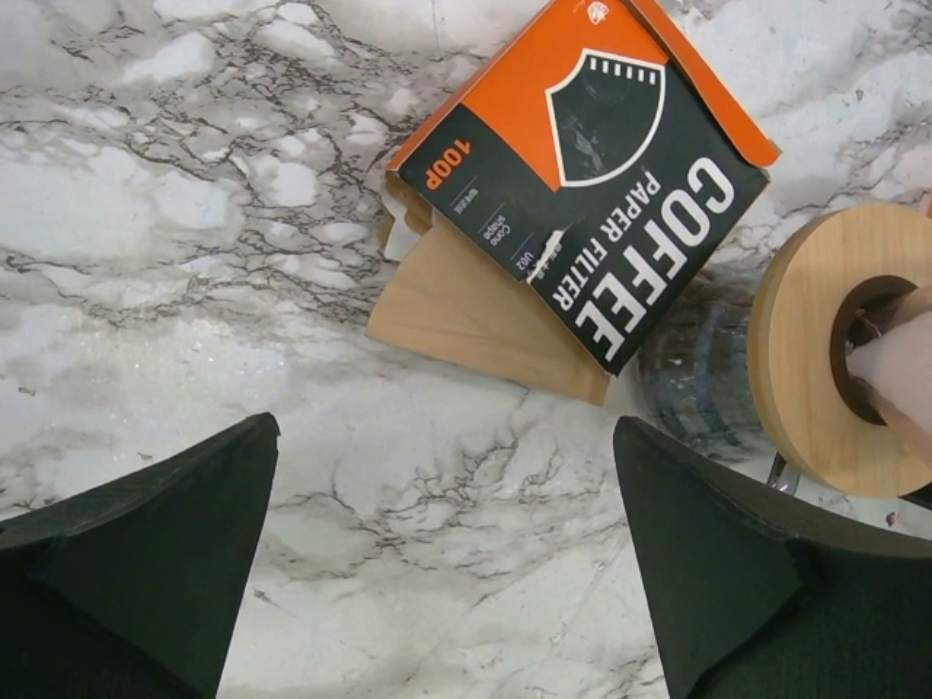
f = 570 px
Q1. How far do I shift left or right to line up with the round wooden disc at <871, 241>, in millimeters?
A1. Right: 166 mm

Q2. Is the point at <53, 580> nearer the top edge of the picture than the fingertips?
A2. No

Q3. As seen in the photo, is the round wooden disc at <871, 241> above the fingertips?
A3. Yes

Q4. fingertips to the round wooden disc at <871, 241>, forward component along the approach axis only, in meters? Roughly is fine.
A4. 0.10 m

